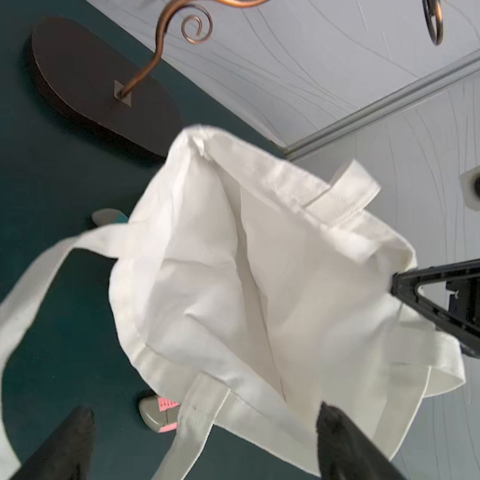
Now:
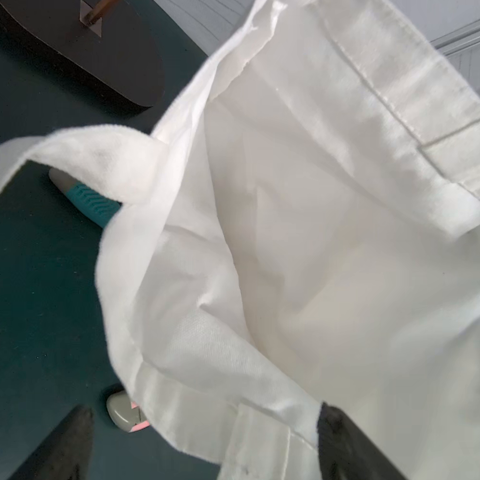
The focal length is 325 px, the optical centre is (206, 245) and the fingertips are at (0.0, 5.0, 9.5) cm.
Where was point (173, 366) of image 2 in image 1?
[163, 350]
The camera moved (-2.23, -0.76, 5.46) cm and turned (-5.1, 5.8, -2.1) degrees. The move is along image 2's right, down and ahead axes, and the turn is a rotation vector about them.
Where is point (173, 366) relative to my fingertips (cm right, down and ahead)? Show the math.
In image 1: (163, 350)
Lens distortion: small
With the camera's turn undone = (163, 350) rotated by (5.1, -5.8, 2.1) degrees = (127, 318)
Parallax in y = 318 - 366 = -48 px
Pixels from centre = 318 - 245 = 73 px
Depth = (focal length * move down - pixels from centre * move ahead) / parallax = (325 * (-0.76) - 73 * 5.46) / (-48) = (-247 - 398.58) / (-48) = -645.58 / (-48) = 13.4 cm
Right of the camera: about -1.4 cm
Down from the camera: about 4.7 cm
Offset = (right, down, depth) - fingertips = (-1.4, 4.7, 13.4) - (0.0, 5.0, 9.5) = (-1.4, -0.3, 3.9) cm
If I closed now, would that point be between the fingertips? no
